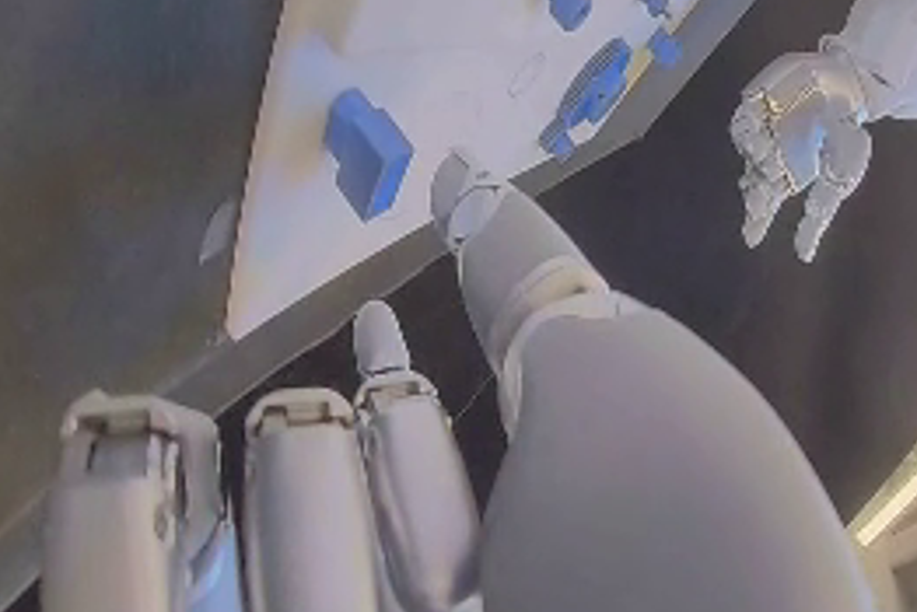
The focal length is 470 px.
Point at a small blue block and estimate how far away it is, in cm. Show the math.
Position in the image: (369, 148)
Endpoints: (340, 169), (396, 127)
Size in the image = sqrt((396 - 340)**2 + (169 - 127)**2) = 70 px
Real size ~ 1.8 cm
Distance from the camera = focal length * real size / size in the image = 470 * 1.8 / 70 = 12.1 cm
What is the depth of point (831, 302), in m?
1.067
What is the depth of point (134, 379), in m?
0.125
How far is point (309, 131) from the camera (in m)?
0.115
